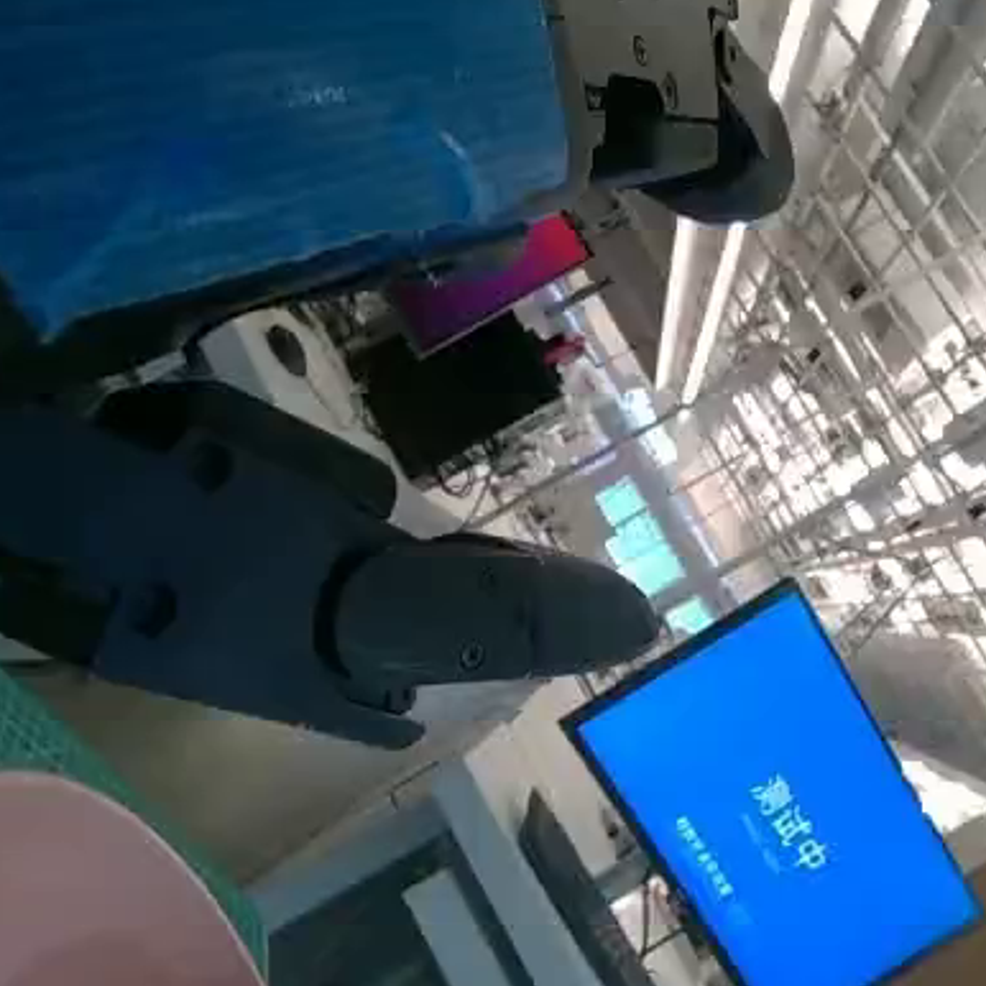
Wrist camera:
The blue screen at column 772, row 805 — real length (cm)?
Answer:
I'd guess 48.7 cm.
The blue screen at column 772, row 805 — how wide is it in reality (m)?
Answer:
0.316 m wide.
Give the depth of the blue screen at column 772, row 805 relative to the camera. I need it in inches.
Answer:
47.7 in, roughly.
